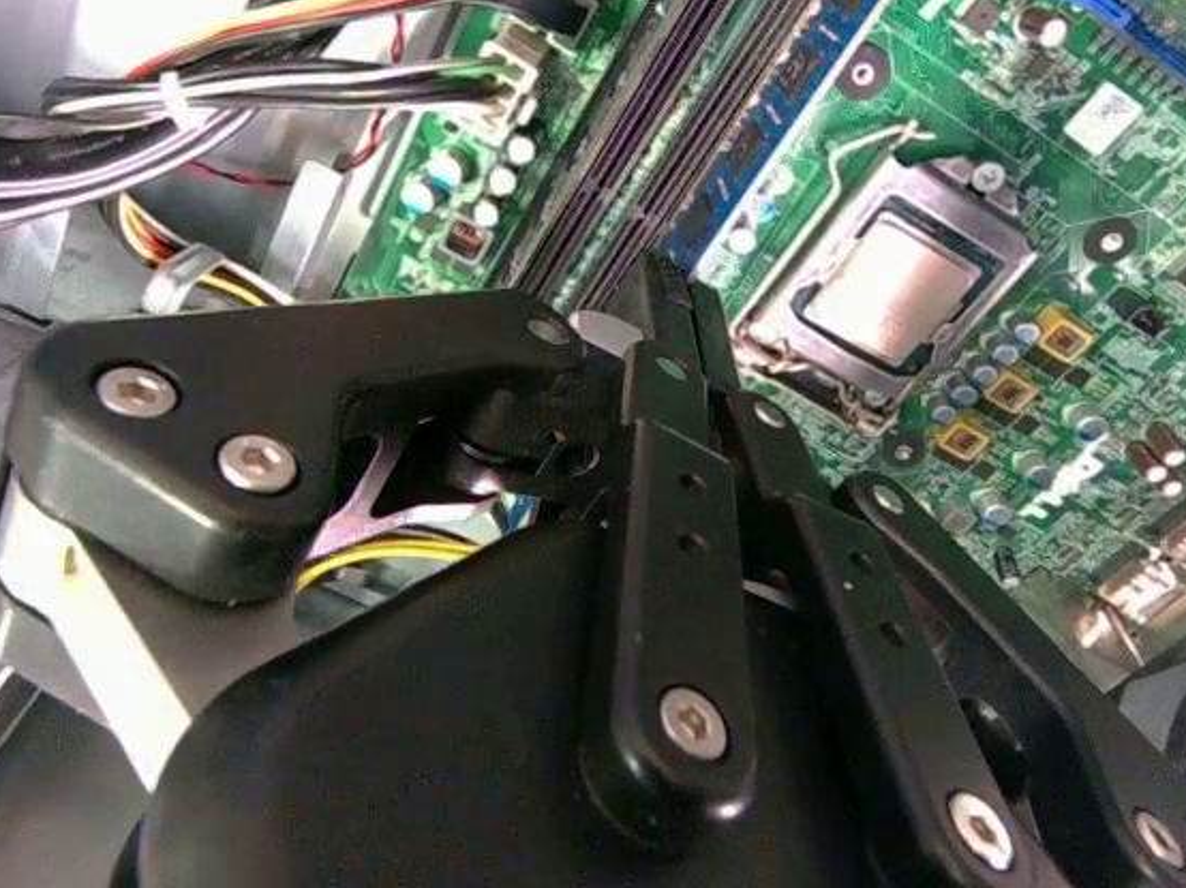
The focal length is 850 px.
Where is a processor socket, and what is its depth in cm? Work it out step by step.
Pixel: (906, 266)
Edges: (796, 385), (968, 189)
Apparent span = sqrt((968 - 796)**2 + (385 - 189)**2) = 261 px
Physical span ~ 6.4 cm
Depth = focal length * physical span / apparent span = 850 * 6.4 / 261 = 20.8 cm
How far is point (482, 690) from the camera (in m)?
0.068
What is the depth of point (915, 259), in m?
0.201
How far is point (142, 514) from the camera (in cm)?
6.9
